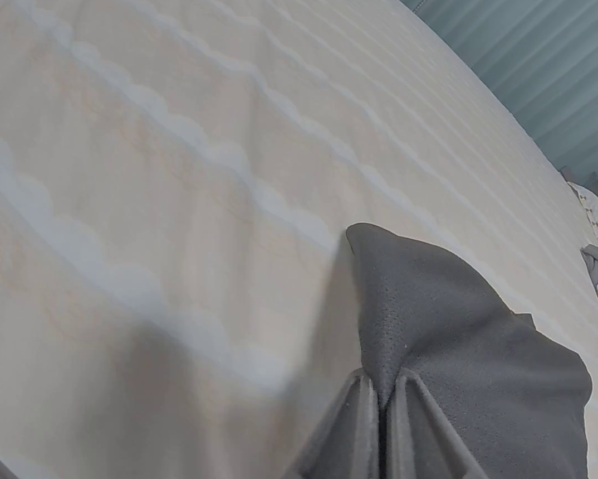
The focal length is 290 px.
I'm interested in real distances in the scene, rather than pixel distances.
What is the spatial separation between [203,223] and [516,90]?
168.6cm

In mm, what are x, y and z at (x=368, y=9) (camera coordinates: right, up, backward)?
(118, 480, -488)

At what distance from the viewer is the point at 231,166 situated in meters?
0.147

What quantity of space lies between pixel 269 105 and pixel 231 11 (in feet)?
0.417

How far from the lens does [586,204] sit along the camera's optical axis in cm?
95.3

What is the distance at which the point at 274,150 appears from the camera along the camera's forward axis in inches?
6.63

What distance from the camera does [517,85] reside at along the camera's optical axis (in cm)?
108.1

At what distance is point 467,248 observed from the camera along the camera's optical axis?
0.226 m

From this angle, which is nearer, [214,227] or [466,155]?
[214,227]

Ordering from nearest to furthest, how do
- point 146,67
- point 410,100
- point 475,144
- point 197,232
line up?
point 197,232, point 146,67, point 410,100, point 475,144

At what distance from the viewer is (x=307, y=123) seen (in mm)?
197

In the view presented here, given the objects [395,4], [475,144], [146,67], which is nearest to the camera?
[146,67]

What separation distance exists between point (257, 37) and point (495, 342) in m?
0.298

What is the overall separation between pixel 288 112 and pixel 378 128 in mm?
97

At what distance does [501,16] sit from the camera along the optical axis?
89.6 centimetres

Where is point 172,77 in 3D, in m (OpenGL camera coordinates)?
(-0.079, 0.092, -0.155)

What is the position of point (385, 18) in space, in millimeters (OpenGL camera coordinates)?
(164, 494, -521)

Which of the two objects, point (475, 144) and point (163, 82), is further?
point (475, 144)

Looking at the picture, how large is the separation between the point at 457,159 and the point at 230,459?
1.188 ft

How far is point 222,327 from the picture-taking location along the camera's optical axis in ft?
0.363

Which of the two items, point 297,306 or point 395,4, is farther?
point 395,4

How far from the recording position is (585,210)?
37.91 inches

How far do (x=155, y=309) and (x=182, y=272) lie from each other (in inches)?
0.68
